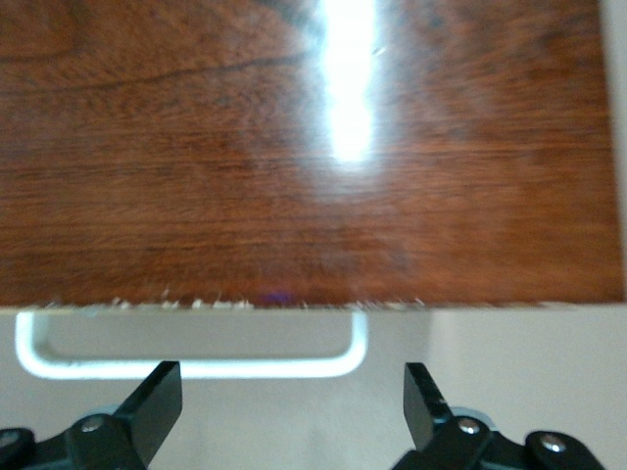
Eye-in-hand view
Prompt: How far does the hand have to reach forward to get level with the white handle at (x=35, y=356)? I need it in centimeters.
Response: Approximately 15.2cm

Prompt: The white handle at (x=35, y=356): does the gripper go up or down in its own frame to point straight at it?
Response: Down

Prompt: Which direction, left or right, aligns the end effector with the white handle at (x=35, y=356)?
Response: Left

